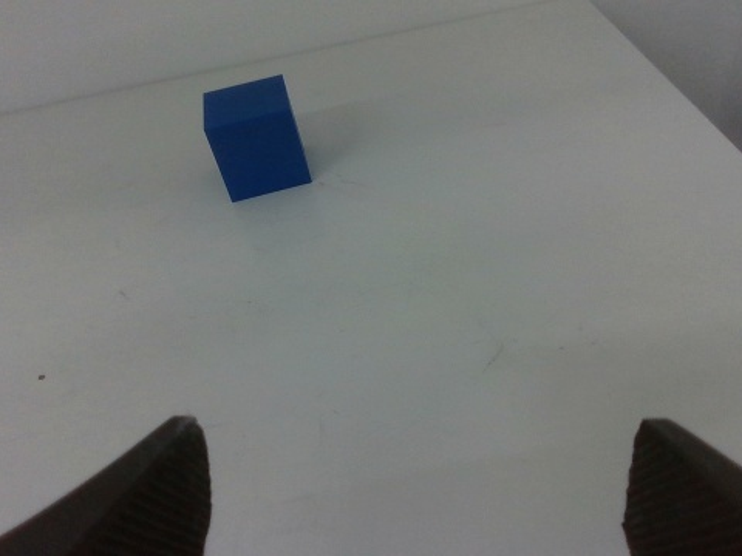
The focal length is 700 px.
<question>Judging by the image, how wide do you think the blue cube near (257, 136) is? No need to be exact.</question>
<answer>Edge to edge, the blue cube near (257, 136) spans 5 cm.</answer>
